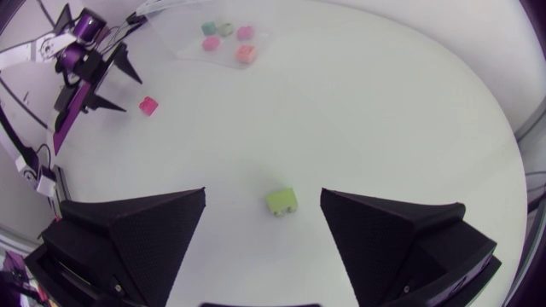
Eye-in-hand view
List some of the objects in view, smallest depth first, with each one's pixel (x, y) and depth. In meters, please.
light green toy block: [279, 202], 0.201 m
teal toy block: [225, 30], 0.286 m
teal toy block: [208, 28], 0.294 m
clear plastic bag: [231, 33], 0.303 m
pink toy block: [246, 32], 0.323 m
pink toy block: [148, 105], 0.339 m
pink toy block: [211, 43], 0.345 m
pink toy block: [245, 54], 0.345 m

